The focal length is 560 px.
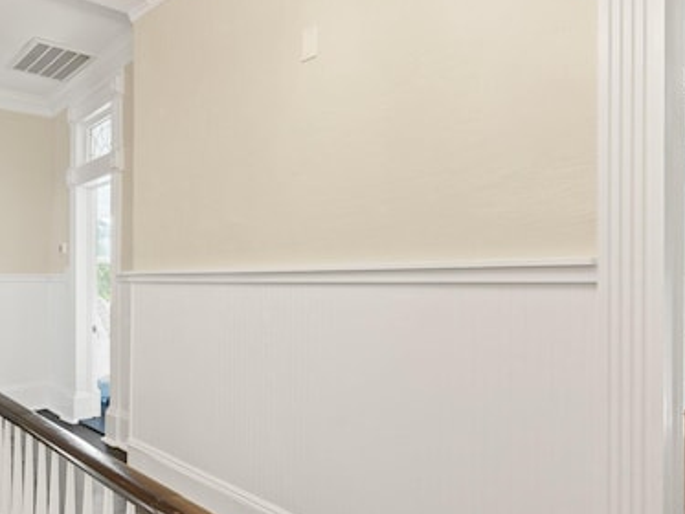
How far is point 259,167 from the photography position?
263 cm

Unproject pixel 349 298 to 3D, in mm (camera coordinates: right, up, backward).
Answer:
(20, -165, -2205)

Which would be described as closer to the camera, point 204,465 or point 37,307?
point 204,465

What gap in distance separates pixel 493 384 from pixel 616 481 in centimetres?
41

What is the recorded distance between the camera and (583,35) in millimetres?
1675

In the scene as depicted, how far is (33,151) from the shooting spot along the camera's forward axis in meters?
5.26

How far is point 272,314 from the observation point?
8.24ft

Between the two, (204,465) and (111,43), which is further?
(111,43)

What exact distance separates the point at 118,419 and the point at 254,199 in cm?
224

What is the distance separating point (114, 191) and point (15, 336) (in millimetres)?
2128

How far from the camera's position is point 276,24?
8.46ft

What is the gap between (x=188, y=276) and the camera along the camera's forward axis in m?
2.99

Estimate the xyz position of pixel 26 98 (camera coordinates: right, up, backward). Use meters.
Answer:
(-3.07, 1.54, -5.14)

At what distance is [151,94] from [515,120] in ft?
7.96

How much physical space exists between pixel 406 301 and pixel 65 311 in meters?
4.18

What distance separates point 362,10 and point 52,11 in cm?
253

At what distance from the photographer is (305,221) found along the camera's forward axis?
2414 mm

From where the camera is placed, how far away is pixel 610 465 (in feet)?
5.13

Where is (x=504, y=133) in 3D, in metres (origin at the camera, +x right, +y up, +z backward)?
(0.49, 0.38, -1.81)

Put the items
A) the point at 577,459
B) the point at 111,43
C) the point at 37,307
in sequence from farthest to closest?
the point at 37,307, the point at 111,43, the point at 577,459

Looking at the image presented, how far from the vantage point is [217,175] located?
9.42 ft

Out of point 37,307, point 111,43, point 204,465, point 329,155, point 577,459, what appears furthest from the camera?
point 37,307

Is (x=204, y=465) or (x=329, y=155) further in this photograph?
(x=204, y=465)
